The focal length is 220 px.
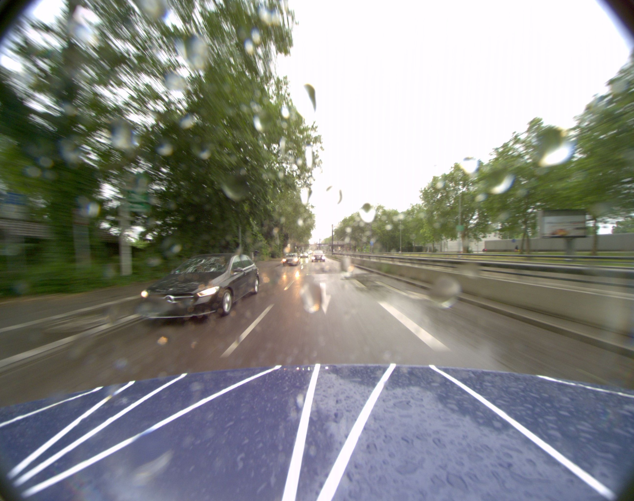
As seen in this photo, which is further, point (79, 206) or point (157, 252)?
point (157, 252)

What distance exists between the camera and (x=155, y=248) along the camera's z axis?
13.3 metres

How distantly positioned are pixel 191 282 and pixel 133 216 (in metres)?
13.2

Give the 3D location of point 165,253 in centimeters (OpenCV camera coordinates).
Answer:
(-936, 3, 1369)

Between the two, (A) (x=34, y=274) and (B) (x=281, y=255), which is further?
(B) (x=281, y=255)

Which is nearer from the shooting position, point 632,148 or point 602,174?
point 632,148

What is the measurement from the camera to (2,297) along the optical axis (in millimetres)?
7403

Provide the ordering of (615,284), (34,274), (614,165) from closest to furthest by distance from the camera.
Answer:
(34,274), (615,284), (614,165)

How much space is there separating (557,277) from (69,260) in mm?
21315

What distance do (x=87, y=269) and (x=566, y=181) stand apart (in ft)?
114

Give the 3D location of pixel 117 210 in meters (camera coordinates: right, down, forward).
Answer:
(-10.86, -2.28, 12.02)

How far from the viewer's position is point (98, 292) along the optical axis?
8.38m

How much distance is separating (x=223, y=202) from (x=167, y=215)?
3600mm

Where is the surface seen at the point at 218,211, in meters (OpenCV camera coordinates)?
(-8.06, -3.29, 17.94)

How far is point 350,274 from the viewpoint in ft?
27.9

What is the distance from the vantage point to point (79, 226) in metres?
8.00

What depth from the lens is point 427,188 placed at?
5214 cm

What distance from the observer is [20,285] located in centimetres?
749

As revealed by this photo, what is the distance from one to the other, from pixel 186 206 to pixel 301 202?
114ft

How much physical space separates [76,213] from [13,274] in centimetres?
274

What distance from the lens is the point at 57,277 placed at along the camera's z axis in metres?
7.70

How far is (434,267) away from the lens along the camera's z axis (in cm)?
825

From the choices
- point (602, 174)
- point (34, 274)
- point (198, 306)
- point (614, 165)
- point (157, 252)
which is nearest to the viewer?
point (198, 306)
